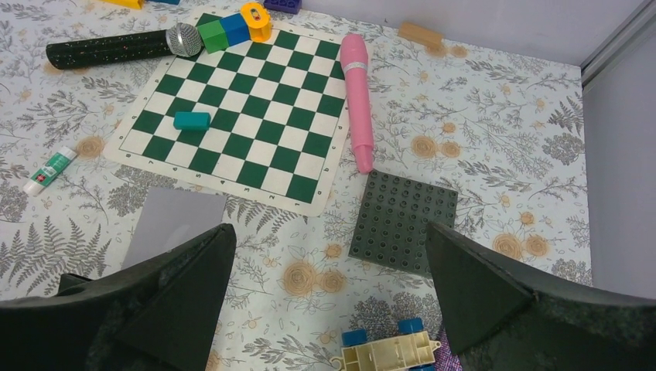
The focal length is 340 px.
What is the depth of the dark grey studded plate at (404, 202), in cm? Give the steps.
Real size ≈ 12.5 cm
Edge pixels: (393, 268), (415, 181)
Size in pixels = sqrt((415 - 393)^2 + (268 - 181)^2) = 90 px
Depth = focal length * real size / size in pixels = 340 * 12.5 / 90 = 47.2 cm
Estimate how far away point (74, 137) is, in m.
0.50
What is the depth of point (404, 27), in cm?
58.9
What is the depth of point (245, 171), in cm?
47.9
